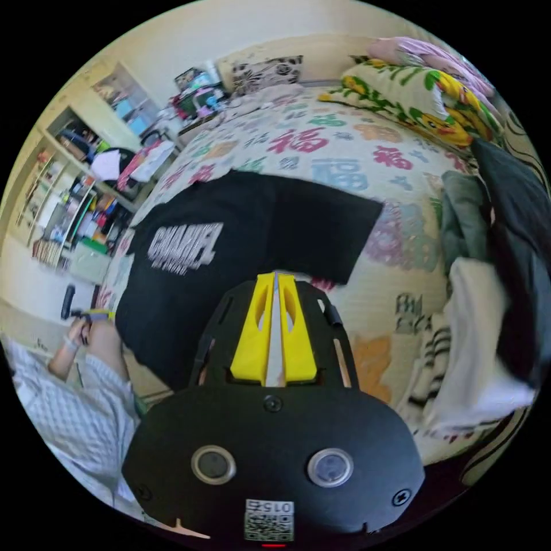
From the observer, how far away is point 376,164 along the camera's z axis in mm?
294

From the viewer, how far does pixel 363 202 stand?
27.2 centimetres

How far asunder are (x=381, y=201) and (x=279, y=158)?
0.308 meters

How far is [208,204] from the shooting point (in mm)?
404

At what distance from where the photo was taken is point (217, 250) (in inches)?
13.33

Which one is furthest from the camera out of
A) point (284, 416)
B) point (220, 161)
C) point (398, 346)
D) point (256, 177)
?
point (220, 161)

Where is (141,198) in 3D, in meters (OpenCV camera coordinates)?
(-1.774, -1.106, 1.580)

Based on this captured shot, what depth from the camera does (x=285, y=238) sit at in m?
0.297

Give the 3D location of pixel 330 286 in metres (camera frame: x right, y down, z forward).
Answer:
(0.092, 0.009, 0.249)

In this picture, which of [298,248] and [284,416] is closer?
[284,416]

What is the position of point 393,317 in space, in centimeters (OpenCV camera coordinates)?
(18.5, 5.7, 20.4)

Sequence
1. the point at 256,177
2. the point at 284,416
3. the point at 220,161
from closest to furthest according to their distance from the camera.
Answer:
the point at 284,416 → the point at 256,177 → the point at 220,161

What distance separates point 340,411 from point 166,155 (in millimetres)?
1630

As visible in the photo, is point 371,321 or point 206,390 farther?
point 371,321

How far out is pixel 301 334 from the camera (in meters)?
0.075

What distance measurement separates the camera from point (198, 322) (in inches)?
11.94

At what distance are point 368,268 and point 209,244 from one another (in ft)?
1.089

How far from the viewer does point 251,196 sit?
36.0 cm

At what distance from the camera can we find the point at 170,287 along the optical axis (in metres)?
0.359

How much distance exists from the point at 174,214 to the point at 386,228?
0.594 metres

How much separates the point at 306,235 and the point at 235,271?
0.490 ft

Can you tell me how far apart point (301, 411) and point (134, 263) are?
2.297 ft

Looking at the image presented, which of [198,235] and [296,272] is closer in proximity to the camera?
[296,272]
